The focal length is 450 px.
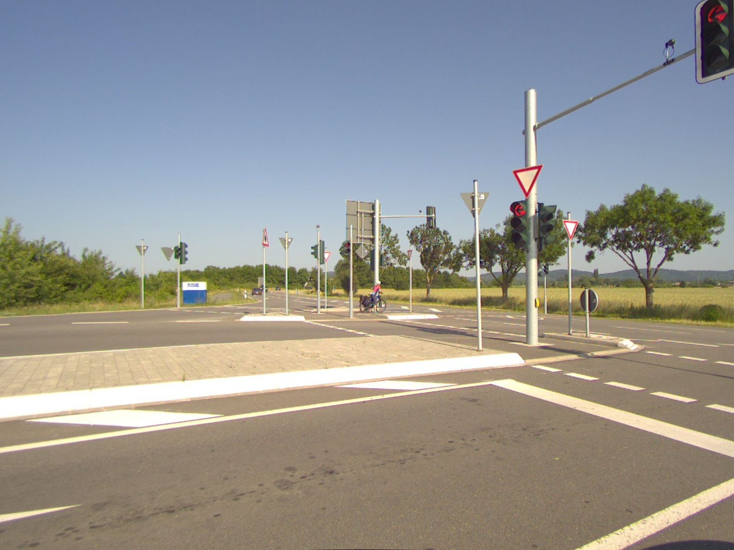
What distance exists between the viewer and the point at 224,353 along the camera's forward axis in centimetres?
760

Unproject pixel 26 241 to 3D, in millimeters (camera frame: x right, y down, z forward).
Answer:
(-24366, -2269, 32266)

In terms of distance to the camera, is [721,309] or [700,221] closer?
[721,309]

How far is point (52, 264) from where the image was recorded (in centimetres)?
3254

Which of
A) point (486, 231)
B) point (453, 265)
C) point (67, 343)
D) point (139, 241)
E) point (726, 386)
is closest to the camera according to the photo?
point (726, 386)

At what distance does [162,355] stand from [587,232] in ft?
110

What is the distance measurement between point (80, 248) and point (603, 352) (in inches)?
1473

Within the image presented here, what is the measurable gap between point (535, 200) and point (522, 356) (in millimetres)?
4346

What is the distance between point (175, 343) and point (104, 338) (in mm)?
2771

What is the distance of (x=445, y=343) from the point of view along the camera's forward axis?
9288mm

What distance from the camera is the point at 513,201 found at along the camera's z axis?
11.1 meters

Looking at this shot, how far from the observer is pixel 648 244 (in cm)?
3359

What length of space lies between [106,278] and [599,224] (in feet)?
128

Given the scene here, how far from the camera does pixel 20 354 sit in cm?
702

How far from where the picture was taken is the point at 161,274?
5165 centimetres

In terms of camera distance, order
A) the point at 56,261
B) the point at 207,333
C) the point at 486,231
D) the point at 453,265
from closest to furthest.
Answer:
the point at 207,333 < the point at 56,261 < the point at 486,231 < the point at 453,265

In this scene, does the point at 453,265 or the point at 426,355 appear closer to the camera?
the point at 426,355

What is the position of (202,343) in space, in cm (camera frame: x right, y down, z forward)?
(-320, 129, 874)

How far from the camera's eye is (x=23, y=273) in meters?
27.6

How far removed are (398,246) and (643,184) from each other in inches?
1744

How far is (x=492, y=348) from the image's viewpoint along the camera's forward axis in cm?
855

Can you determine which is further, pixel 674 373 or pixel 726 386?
pixel 674 373

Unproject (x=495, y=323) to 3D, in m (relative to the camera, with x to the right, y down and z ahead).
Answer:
(4.63, 1.68, 16.27)
